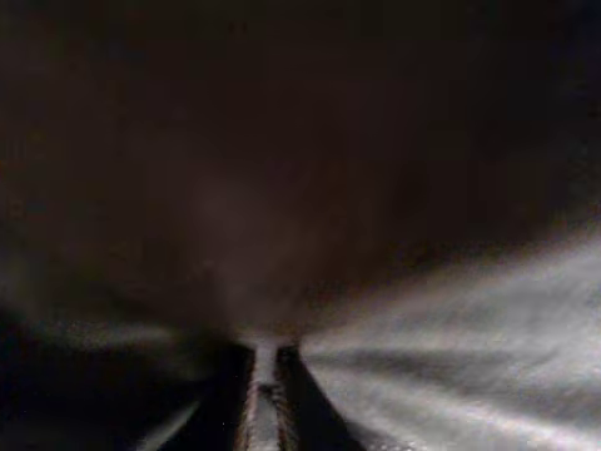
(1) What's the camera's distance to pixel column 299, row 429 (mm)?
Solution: 61 millimetres
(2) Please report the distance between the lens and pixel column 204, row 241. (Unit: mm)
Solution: 82 millimetres
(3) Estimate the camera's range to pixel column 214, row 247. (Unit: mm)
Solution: 84 millimetres
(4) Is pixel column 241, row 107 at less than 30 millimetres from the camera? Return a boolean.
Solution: False
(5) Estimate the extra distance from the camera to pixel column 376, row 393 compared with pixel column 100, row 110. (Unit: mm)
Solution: 58 millimetres
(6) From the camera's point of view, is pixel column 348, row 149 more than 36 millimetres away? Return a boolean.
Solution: True
